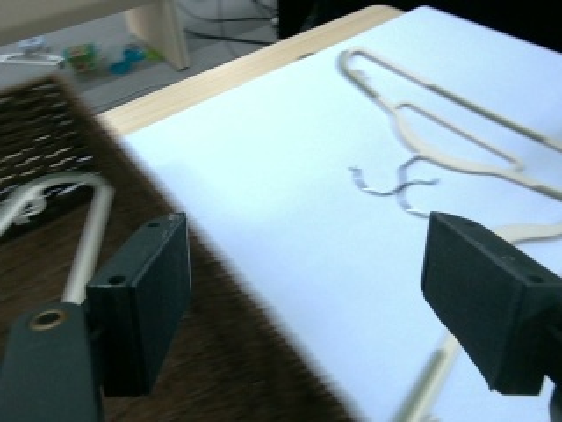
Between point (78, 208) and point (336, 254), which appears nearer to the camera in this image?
point (336, 254)

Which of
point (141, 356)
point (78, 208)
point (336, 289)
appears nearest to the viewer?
point (141, 356)

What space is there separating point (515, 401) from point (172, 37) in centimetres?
185.4

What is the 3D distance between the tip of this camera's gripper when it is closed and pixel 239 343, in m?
0.130

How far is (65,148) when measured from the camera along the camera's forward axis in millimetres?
340

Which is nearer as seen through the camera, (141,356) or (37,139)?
(141,356)

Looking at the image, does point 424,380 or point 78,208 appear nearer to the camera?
point 424,380

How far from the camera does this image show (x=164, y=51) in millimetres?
1878

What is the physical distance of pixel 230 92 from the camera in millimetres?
494

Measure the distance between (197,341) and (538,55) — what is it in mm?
597

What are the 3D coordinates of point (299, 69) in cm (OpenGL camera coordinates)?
(2.5, 19.6, -52.9)

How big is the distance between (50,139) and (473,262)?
354 mm

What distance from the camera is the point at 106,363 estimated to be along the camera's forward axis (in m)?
0.068

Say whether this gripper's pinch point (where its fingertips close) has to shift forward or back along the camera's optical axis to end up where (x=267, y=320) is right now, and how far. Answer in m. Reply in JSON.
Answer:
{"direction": "forward", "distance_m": 0.054}

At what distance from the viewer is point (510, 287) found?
70 mm

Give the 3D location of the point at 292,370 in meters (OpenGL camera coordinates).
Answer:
(0.005, -0.067, -0.160)

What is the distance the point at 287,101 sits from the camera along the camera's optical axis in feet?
1.567

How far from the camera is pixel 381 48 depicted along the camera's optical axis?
1.851 feet

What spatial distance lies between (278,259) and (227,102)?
0.244 meters

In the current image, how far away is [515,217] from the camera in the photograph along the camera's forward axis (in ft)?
1.151

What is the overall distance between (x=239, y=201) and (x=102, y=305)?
0.302 m

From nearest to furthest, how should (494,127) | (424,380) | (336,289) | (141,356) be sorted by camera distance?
(141,356) < (424,380) < (336,289) < (494,127)

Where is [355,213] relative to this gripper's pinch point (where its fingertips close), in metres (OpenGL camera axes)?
(0.061, 0.005, -0.242)

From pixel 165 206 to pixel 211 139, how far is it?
23.2cm

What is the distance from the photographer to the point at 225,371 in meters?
0.259

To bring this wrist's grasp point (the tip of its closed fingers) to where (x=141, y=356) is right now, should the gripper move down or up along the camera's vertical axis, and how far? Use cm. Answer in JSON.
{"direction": "down", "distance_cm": 1.9}

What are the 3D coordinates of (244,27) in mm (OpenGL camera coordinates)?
(-200, 1018, -2104)
